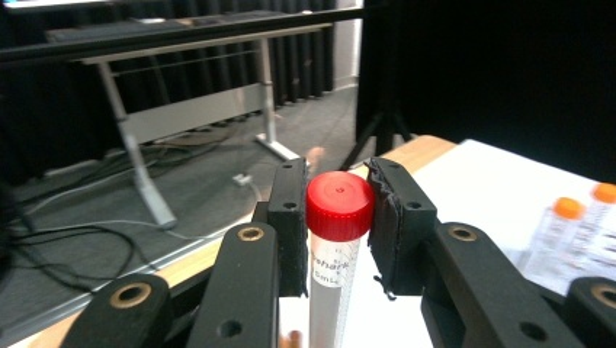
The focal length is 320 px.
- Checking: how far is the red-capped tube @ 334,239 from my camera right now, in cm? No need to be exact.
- 9 cm
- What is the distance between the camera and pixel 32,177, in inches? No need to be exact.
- 65 in
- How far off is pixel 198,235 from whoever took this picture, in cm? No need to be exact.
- 133 cm
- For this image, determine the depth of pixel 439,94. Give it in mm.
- 1339 mm
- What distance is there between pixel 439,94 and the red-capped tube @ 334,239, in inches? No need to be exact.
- 55 in
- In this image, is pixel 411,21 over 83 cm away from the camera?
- Yes
